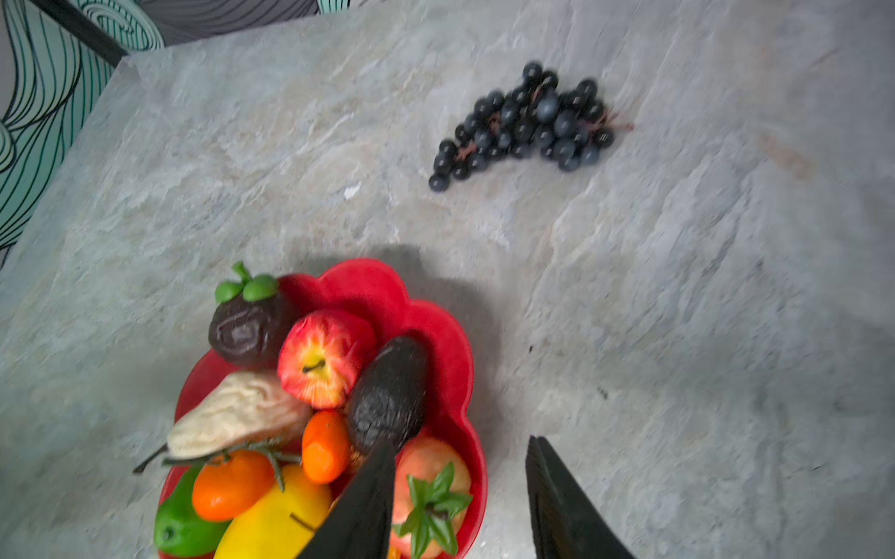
The gripper won't move. Which way, right or left in this image, does the red apple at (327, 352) have to travel to get in line with it? Format: JSON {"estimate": "right"}
Would the gripper need to travel left to come in line with the red scalloped fruit bowl at (361, 288), which stays still? Format: JSON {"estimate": true}
